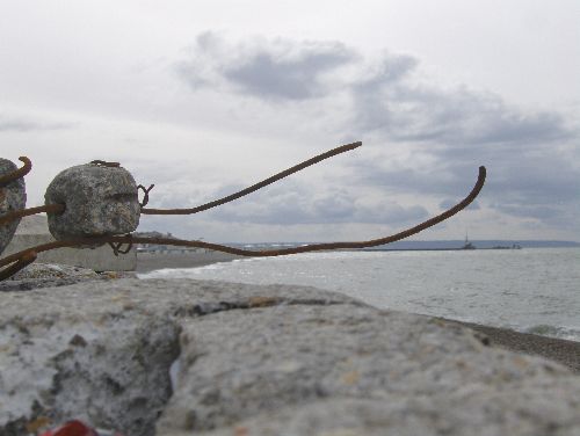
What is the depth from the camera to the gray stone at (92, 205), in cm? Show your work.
Opposite edges: (44, 203), (140, 203)
True size across the view ≈ 13.3 cm
Size in the image = 140 − 44 = 96 px
Focal length ≈ 530 px
Depth = focal length × true size / size in the image = 530 × 13.3 / 96 = 73.4 cm
